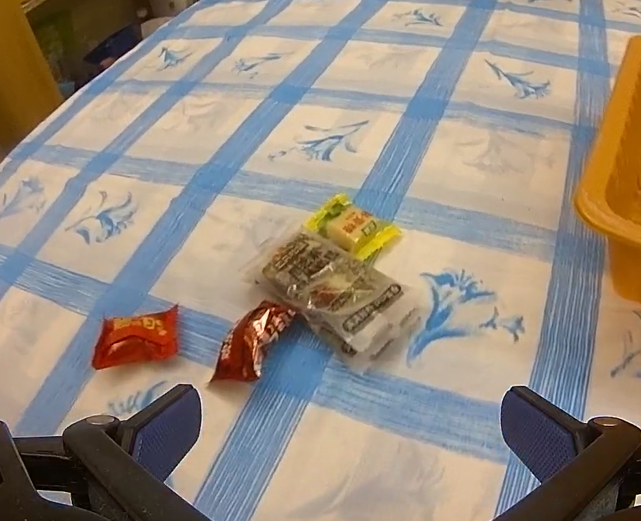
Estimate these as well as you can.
Question: Find the distance between the point at x=472, y=400 and the camera. I need it in centimeters.
Answer: About 21.4 centimetres

Question: Let me know the depth of the point at x=315, y=45. I need it in centimeters.
Answer: About 46.2 centimetres

Question: Depth difference? the point at x=129, y=96 vs. the point at x=388, y=167. I need it in centimeters.
Answer: About 14.3 centimetres

Question: Give the depth of the point at x=286, y=242 relative to the camera. I need it in centimeters.
Answer: About 26.7 centimetres

Question: Quick one: depth of the point at x=25, y=94? I need it in centimeters.
Answer: About 90.5 centimetres

Question: Measure how far the point at x=388, y=167 and the point at x=472, y=400 are from each other. I need it in centimeters.
Answer: About 16.6 centimetres

Question: Determine the distance from the point at x=25, y=94 to the point at x=315, y=45. I need it in centimeters.
Answer: About 76.3 centimetres

Question: depth of the point at x=8, y=115
I need it in centimeters.
Answer: About 100.0 centimetres

